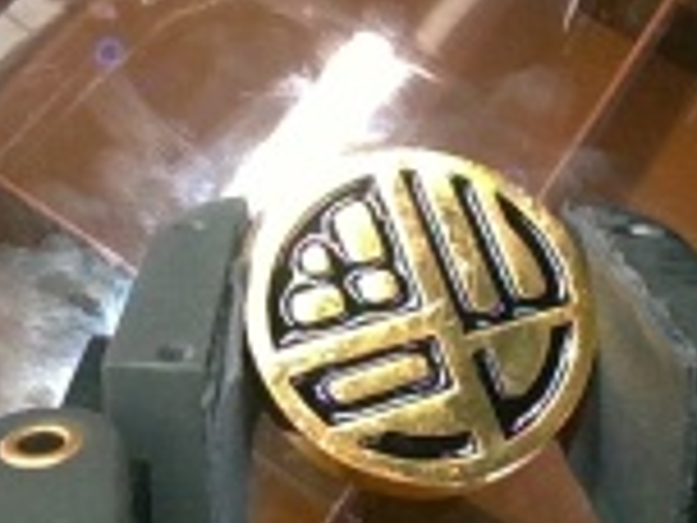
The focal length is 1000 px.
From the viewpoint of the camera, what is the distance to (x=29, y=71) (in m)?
0.20

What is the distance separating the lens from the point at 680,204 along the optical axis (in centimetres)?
20.1

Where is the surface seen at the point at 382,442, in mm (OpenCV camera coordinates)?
(3, 16, 90)

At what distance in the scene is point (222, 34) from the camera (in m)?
0.21

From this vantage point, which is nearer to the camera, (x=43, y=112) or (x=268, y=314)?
(x=268, y=314)

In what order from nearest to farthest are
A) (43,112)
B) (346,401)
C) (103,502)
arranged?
(103,502) → (346,401) → (43,112)

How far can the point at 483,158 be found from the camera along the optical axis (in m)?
0.20

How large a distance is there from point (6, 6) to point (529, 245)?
0.507 feet

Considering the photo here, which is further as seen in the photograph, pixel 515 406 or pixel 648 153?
pixel 648 153

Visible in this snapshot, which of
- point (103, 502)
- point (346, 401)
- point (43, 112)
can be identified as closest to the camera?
point (103, 502)

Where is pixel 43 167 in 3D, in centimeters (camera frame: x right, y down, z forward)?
(-6.1, -1.9, 19.6)

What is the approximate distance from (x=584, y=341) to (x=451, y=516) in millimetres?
90

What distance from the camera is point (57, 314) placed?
0.605 ft

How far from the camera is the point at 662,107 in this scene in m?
0.21

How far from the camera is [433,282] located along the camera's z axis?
94 millimetres

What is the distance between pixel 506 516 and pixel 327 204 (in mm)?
98

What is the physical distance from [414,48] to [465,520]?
0.324ft

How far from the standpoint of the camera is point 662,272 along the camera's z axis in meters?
0.09

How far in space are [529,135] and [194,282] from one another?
0.13 metres

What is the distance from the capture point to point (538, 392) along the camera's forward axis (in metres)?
0.09

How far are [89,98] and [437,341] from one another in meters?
0.13

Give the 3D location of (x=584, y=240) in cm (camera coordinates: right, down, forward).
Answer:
(2.3, -0.2, 9.7)
